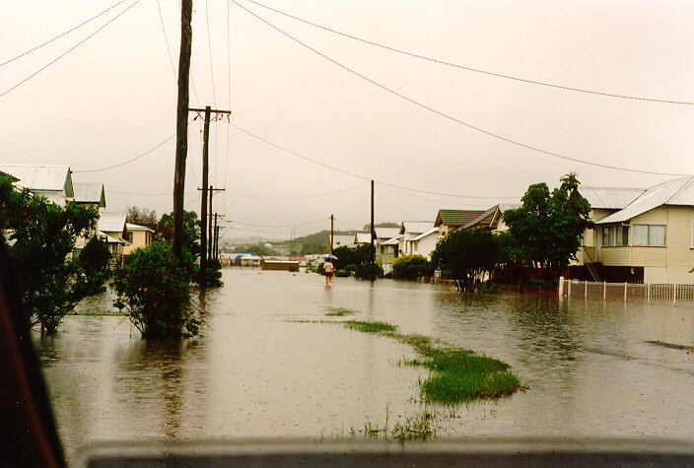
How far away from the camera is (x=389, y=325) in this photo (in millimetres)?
18875

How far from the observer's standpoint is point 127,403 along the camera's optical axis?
831cm

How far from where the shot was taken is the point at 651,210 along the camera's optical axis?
41688 millimetres

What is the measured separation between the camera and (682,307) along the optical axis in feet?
94.9

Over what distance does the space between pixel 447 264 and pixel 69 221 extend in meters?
29.2

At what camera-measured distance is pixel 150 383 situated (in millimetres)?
9656

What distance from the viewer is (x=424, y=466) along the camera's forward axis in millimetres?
6043

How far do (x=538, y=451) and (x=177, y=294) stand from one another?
31.6ft

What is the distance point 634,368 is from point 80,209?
33.5 ft

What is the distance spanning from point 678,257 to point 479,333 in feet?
95.4

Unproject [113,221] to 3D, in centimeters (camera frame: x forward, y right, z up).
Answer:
(7619, -2493, 137)

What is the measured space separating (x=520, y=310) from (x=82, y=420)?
68.7ft

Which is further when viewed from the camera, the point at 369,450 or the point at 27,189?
the point at 27,189

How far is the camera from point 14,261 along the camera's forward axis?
39.9ft

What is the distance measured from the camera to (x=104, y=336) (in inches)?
584

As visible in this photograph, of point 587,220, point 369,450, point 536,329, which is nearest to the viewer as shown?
point 369,450

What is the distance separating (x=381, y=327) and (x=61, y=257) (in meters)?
8.24

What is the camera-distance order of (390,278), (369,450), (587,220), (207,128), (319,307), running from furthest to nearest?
(390,278)
(587,220)
(207,128)
(319,307)
(369,450)

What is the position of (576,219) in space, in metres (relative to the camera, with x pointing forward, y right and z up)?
(41.62, 13.39, 0.86)

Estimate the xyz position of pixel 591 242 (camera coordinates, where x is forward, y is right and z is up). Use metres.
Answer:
(47.66, 16.39, -0.59)

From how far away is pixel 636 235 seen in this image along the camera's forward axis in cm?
4219

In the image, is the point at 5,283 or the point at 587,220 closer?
the point at 5,283

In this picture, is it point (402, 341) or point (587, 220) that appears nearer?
point (402, 341)
